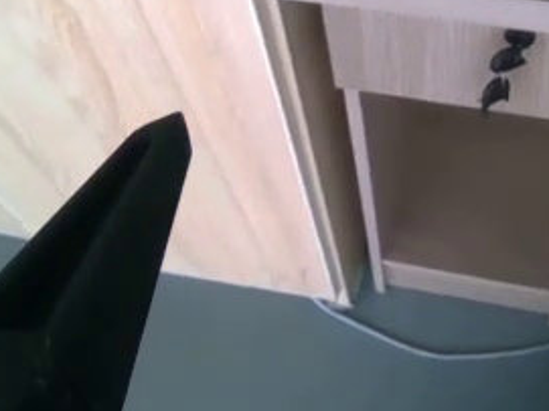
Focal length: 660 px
distance from camera to the surface at (173, 312) in inches?
45.1 inches
How much greater is the camera distance to the surface at (438, 391) than to the surface at (341, 160) in inches?
9.7 inches
The surface at (84, 71): less than 10 inches from camera? Write 1 for yes and 0 for no.
0
So how far away from us is the surface at (535, 219) in this picture in inches?
37.8 inches
Is the separation between the surface at (126, 100) and the camera under 50 inches? Write 1 for yes and 0 for no.
1
How distant is the surface at (535, 219) from the surface at (126, 100) in inches?
25.1 inches
